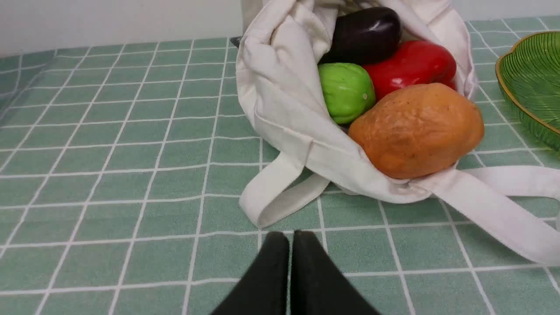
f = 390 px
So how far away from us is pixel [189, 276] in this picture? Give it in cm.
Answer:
26.8 cm.
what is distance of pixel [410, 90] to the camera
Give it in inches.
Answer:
10.6 in.
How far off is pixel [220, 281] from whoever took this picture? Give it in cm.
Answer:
26.5 cm.
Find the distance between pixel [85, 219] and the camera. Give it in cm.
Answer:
30.8 cm.
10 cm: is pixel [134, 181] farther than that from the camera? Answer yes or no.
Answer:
Yes.
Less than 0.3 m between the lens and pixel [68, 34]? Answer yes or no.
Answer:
No.
